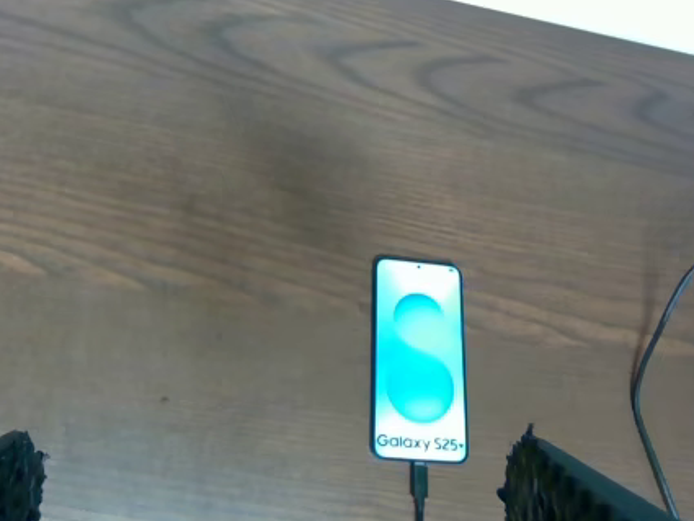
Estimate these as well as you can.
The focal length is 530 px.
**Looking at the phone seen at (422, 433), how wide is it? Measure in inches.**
Roughly 3.0 in.

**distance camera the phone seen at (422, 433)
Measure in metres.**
Roughly 0.398 m.

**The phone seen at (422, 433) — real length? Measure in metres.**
Roughly 0.156 m.

